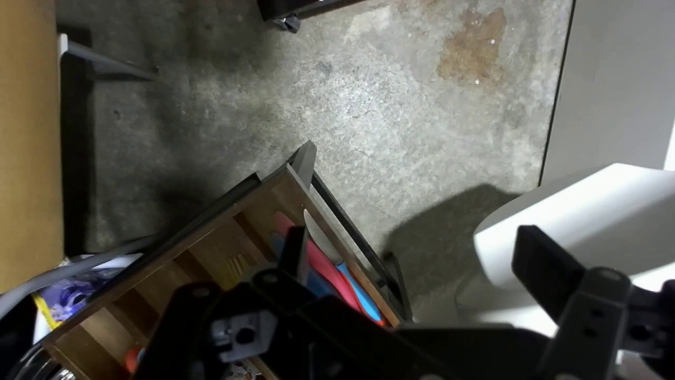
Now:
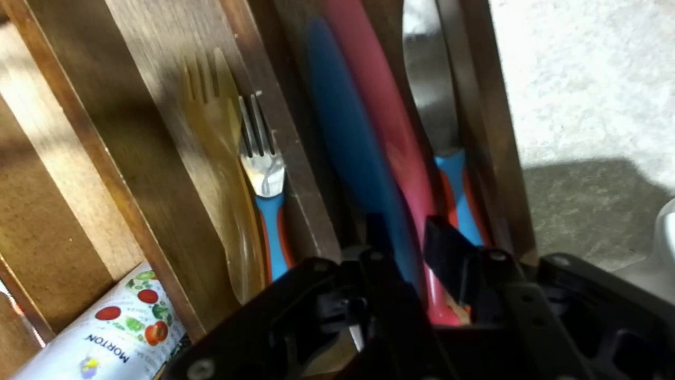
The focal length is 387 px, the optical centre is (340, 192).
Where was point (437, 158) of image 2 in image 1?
[337, 266]
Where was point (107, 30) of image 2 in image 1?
[196, 263]
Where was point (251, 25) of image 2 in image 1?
[261, 253]
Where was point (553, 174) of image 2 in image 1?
[445, 209]
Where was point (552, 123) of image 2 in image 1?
[429, 176]
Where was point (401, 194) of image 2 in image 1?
[329, 286]
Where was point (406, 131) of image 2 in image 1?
[322, 263]
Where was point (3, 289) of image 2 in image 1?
out of view
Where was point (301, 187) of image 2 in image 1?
hidden
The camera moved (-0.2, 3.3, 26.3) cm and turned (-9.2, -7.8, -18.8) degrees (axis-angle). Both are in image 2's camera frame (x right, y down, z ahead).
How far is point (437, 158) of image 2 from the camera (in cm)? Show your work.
In image 1: (337, 266)
Lens distortion: small
Without the rotation = (337, 266) rotated by (9.2, 7.8, 18.8) degrees = (375, 208)
Parallax in x = 375 - 437 = -62 px
Pixels from centre = 375 - 340 = 35 px
Depth = (focal length * move right - pixels from centre * move ahead) / parallax = (387 * (-0.2) - 35 * 26.3) / (-62) = (-77.4 - 920.5) / (-62) = -997.9 / (-62) = 16.1 cm
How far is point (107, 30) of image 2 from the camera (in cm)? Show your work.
In image 1: (196, 263)
Lens distortion: small
Without the rotation = (196, 263) rotated by (9.2, 7.8, 18.8) degrees = (249, 160)
Parallax in x = 249 - 107 = 142 px
Pixels from centre = 249 - 340 = -91 px
Depth = (focal length * move right - pixels from centre * move ahead) / parallax = (387 * (-0.2) - (-91) * 26.3) / 142 = (-77.4 - (-2393.3)) / 142 = 2315.9 / 142 = 16.3 cm
